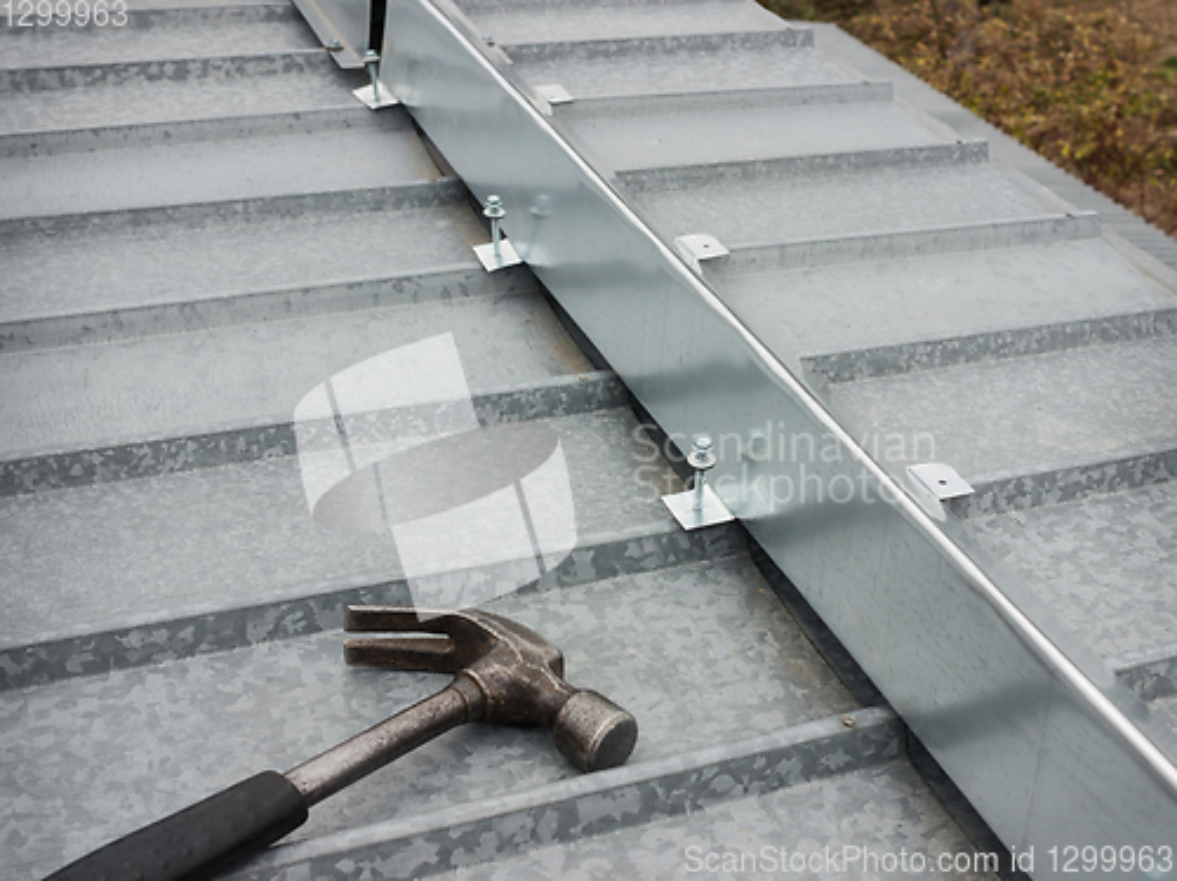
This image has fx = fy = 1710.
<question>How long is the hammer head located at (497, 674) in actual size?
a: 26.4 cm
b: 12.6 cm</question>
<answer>b</answer>
